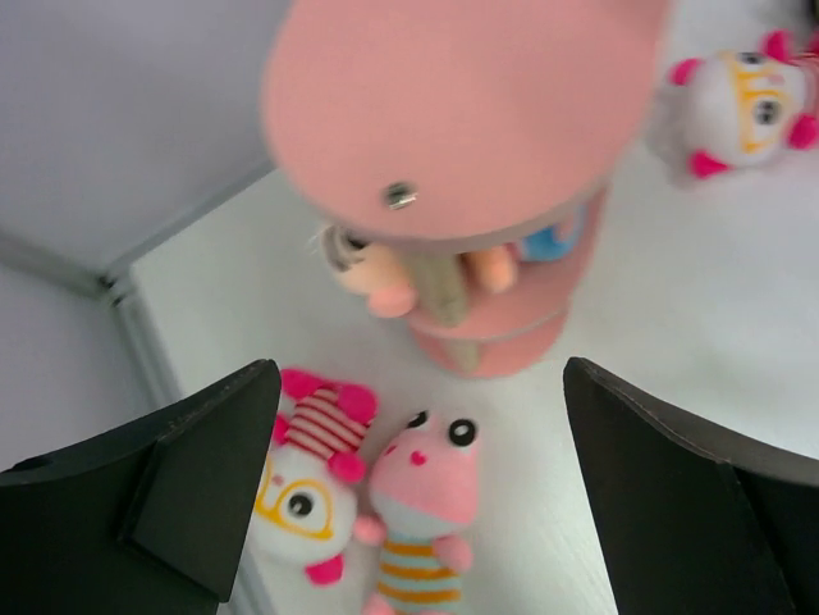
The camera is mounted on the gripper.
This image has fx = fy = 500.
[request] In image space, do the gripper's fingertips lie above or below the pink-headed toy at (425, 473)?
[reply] above
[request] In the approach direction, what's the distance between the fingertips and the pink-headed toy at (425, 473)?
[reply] 8.9 centimeters
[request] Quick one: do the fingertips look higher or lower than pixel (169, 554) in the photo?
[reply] higher
